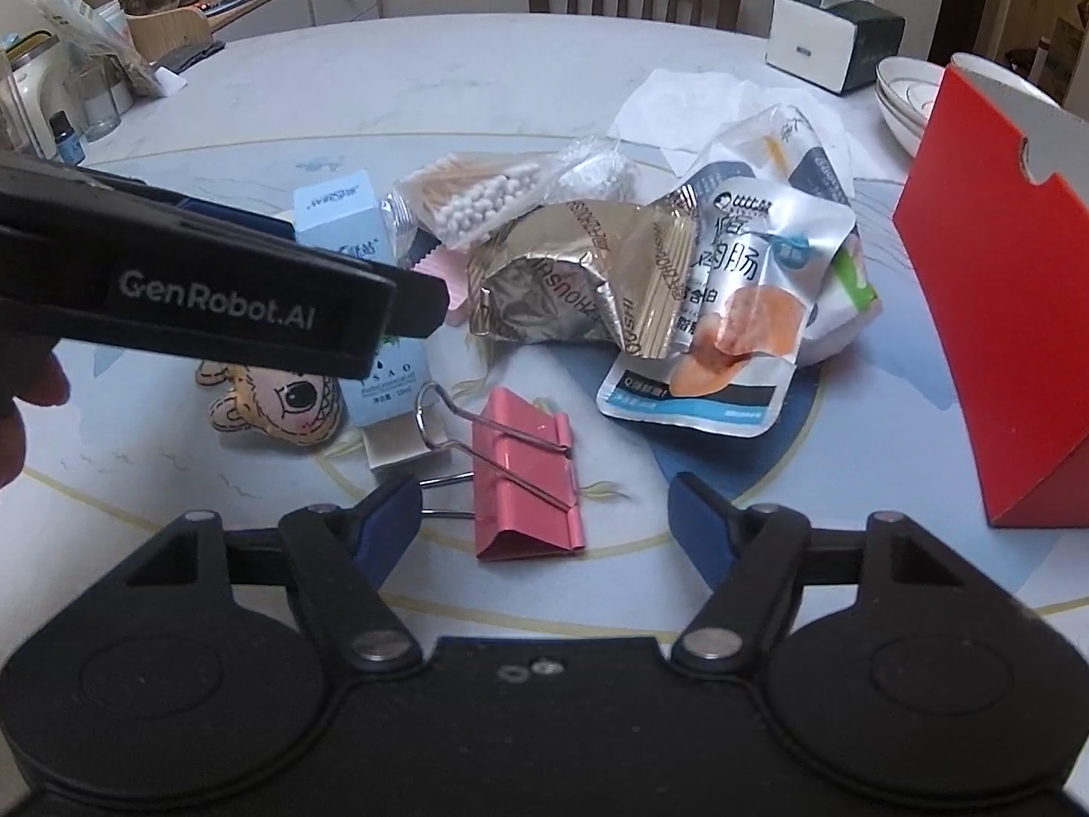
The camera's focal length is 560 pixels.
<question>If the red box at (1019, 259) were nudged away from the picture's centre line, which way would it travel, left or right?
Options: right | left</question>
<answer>right</answer>
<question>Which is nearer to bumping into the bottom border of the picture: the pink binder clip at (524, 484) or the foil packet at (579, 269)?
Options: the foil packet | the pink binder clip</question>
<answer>the pink binder clip</answer>
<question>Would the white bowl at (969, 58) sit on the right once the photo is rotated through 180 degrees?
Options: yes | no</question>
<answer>no</answer>
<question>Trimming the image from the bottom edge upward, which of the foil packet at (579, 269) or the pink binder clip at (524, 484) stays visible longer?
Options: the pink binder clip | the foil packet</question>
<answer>the foil packet</answer>
